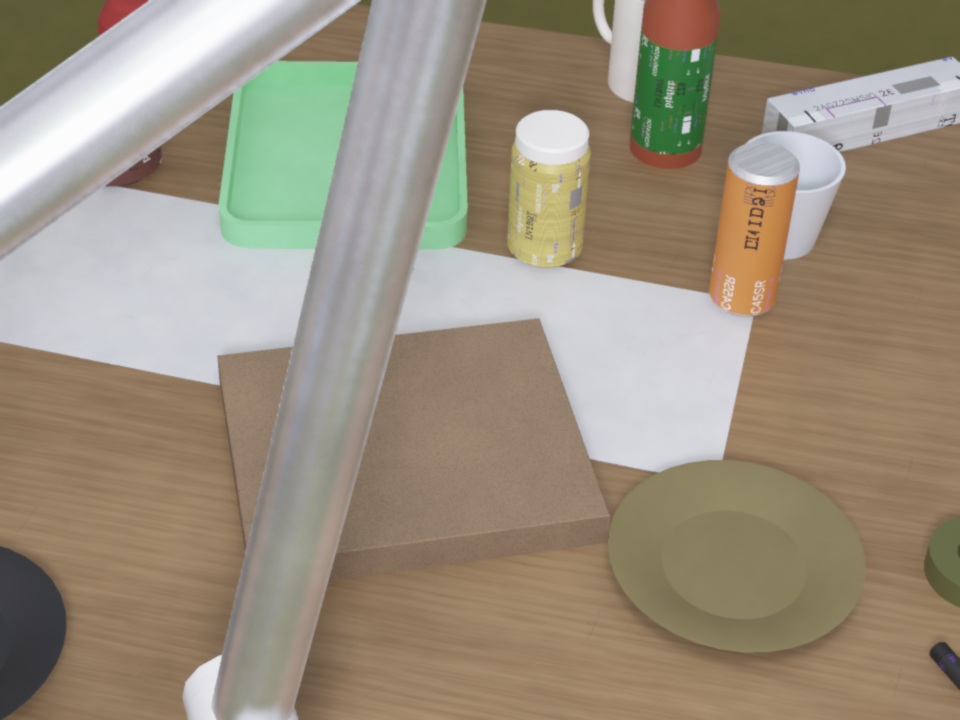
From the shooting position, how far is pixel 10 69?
10.157 ft

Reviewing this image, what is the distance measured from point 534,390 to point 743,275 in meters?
0.20

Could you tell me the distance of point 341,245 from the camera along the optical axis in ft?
2.35

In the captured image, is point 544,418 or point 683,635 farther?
point 544,418

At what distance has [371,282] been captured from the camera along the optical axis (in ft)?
2.38

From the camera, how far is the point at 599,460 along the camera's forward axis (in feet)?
4.18

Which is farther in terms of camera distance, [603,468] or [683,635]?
[603,468]

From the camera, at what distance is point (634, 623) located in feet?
3.83

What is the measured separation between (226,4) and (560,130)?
2.582 ft

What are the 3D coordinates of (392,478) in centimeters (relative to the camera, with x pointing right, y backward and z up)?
(-5.9, -121.8, -8.0)

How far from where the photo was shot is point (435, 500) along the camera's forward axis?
1.20 m

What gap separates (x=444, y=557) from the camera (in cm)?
119.2

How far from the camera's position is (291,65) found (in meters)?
1.60

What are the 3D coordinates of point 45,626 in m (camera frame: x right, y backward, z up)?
(-0.275, -1.133, -0.168)

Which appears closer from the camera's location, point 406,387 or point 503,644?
point 503,644

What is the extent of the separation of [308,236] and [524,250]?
0.17 meters

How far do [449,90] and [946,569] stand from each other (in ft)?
2.12
